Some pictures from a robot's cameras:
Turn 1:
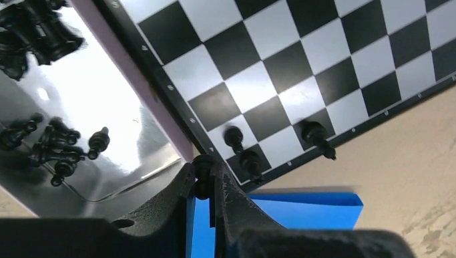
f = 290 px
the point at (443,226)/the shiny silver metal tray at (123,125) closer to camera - the shiny silver metal tray at (123,125)
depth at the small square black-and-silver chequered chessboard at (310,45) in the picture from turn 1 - 8.2 inches
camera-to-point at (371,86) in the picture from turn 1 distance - 9.3 inches
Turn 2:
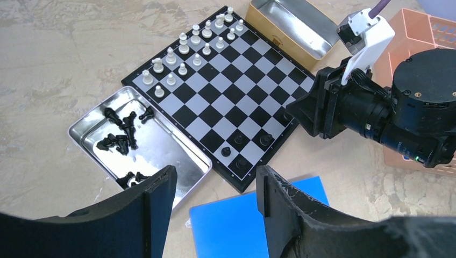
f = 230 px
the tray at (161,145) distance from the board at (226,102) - 5.3 inches
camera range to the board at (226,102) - 16.4 inches
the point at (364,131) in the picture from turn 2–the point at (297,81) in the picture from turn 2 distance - 8.4 inches
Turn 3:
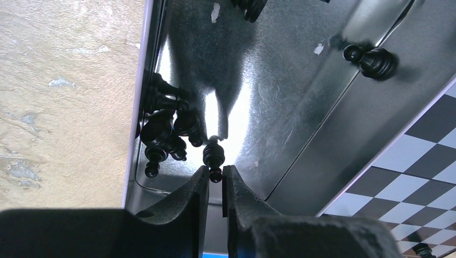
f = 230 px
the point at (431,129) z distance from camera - 5.9 inches
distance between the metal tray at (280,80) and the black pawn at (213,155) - 2.5 inches
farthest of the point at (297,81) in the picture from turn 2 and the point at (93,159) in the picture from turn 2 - the point at (297,81) in the picture from turn 2
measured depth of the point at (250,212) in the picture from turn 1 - 3.2 inches
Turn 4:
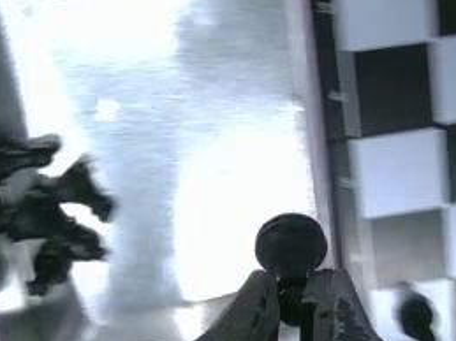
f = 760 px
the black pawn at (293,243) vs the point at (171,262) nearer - the black pawn at (293,243)
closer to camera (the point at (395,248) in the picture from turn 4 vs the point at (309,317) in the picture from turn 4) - the point at (309,317) in the picture from turn 4
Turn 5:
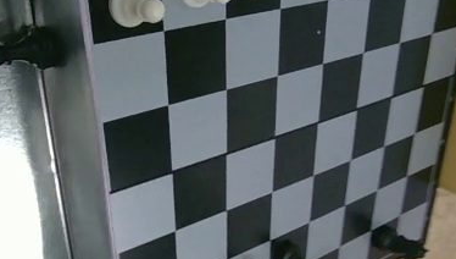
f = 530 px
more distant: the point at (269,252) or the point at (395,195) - the point at (395,195)
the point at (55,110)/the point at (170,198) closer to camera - the point at (55,110)
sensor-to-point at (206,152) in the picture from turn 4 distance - 11.4 inches
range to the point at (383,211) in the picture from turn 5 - 14.5 inches
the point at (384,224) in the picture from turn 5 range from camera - 14.8 inches
